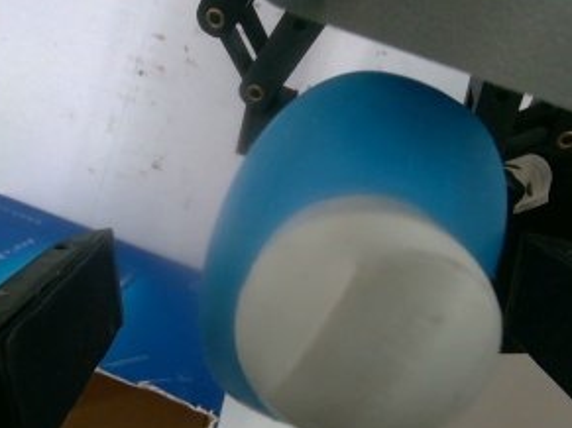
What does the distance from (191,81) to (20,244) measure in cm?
18.0

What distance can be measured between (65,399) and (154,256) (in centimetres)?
29.3

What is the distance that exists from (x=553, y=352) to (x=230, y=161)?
0.290m

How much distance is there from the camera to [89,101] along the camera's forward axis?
0.348 meters

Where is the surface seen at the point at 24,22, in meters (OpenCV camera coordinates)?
(-0.210, -0.154, 0.334)

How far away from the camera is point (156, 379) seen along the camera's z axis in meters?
0.230

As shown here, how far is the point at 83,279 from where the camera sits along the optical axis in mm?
95

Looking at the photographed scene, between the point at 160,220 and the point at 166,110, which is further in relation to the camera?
the point at 160,220

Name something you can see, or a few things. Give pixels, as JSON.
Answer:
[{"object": "white cap", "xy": [368, 322]}]

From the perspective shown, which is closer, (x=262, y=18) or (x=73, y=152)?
(x=262, y=18)

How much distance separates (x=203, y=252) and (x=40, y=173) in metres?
0.158

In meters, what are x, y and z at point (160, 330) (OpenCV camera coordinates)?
(-0.082, 0.076, 0.274)

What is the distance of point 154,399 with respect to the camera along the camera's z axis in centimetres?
34.0

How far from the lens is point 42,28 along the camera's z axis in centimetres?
33.5

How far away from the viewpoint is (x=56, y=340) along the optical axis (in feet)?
0.274

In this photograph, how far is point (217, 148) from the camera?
1.166ft

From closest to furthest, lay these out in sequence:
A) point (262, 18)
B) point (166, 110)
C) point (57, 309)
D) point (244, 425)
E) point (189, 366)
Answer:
point (57, 309)
point (189, 366)
point (262, 18)
point (166, 110)
point (244, 425)

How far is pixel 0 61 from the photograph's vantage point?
1.123 feet
